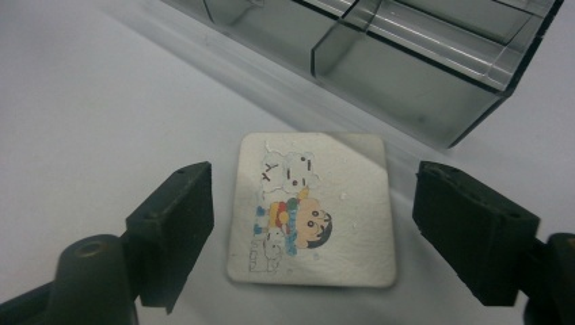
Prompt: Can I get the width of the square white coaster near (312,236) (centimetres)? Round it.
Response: 6

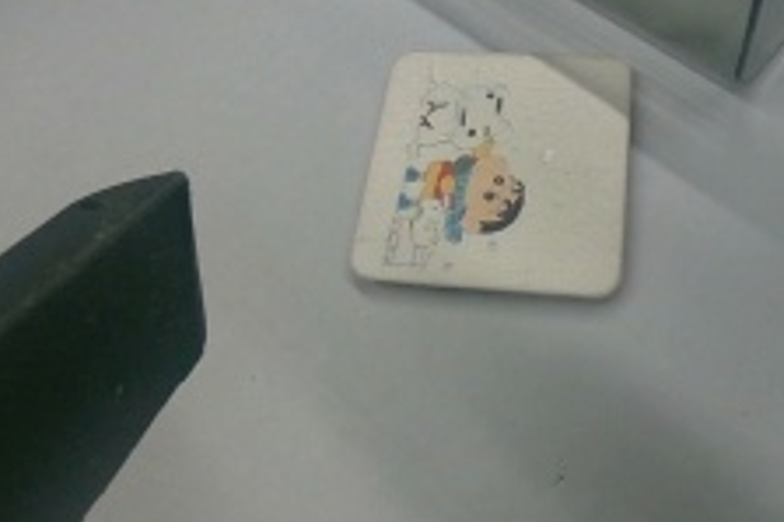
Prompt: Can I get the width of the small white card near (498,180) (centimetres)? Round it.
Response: 6

